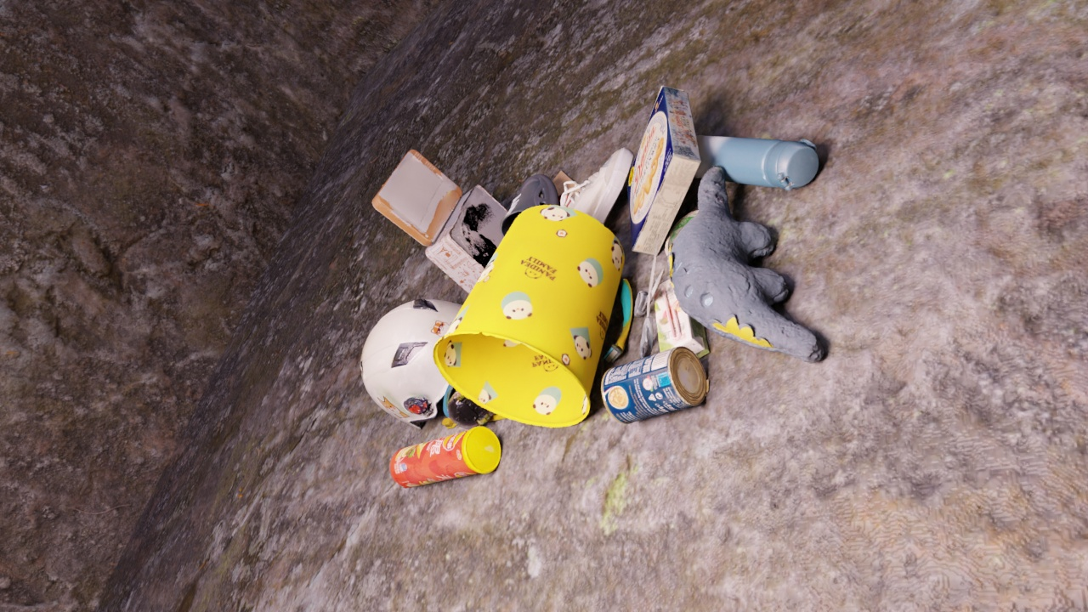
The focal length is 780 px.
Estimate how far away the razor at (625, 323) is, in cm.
112.8
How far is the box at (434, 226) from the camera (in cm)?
145.6
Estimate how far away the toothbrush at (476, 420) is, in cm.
128.8
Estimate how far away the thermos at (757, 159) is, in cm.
107.6
